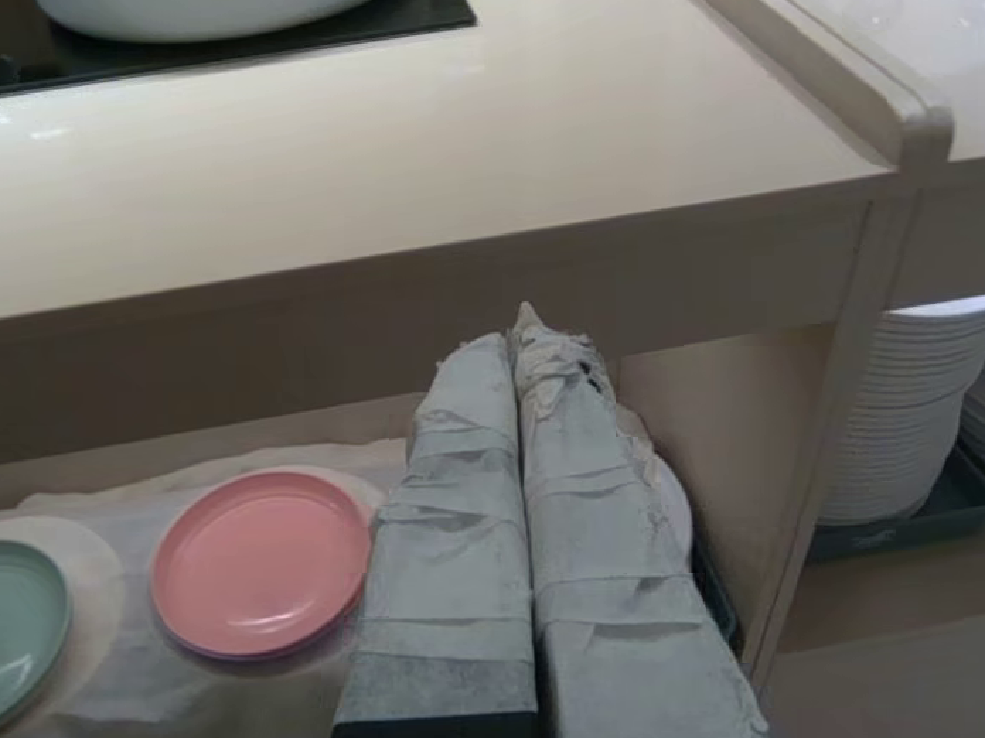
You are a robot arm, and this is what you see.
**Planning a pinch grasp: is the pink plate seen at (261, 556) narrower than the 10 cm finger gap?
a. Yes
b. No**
b. No

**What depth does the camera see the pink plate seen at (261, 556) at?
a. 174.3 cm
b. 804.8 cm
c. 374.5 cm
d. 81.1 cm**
d. 81.1 cm

